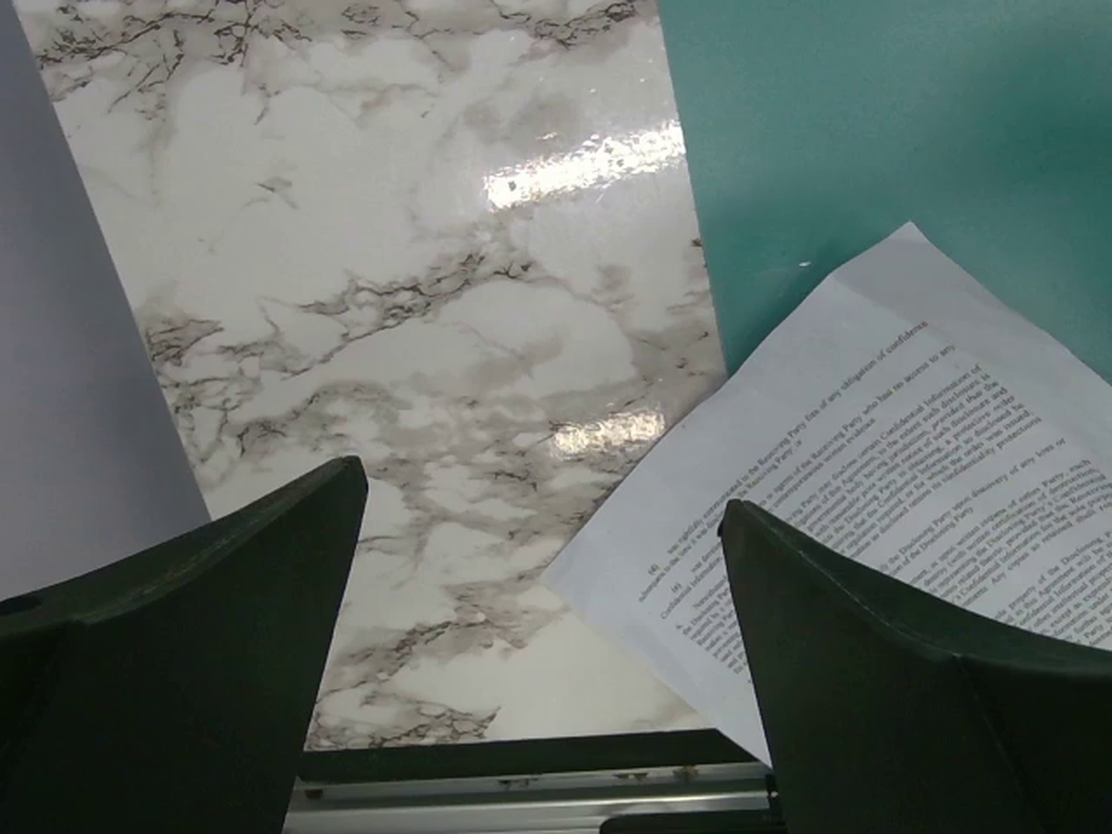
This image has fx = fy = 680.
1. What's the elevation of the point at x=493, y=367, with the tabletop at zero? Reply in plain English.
Measured up from the tabletop, the point at x=493, y=367 is at 0 mm.
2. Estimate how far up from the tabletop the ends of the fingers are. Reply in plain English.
To bring its tips level with the tabletop, the hand must descend 135 mm.
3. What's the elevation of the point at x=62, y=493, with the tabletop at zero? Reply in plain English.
The point at x=62, y=493 is 33 mm above the tabletop.
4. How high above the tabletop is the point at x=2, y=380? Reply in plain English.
Measured up from the tabletop, the point at x=2, y=380 is at 39 mm.
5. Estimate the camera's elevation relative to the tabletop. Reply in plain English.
The camera is 268 mm above the tabletop.
